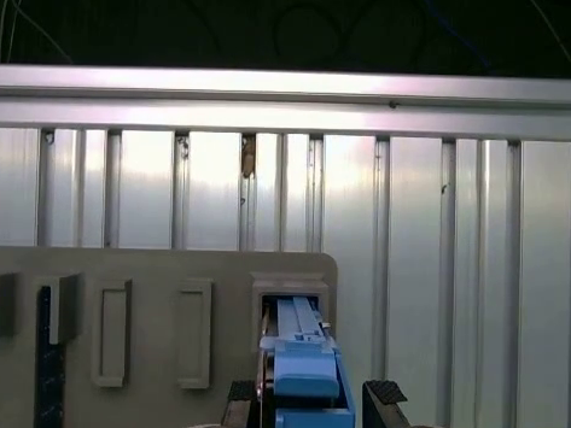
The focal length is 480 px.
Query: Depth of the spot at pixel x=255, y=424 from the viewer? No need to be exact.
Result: 13cm or so.
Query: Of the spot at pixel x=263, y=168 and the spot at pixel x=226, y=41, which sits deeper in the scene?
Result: The spot at pixel x=226, y=41 sits farther back.
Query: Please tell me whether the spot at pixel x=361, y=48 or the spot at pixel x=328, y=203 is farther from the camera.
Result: Farther: the spot at pixel x=361, y=48
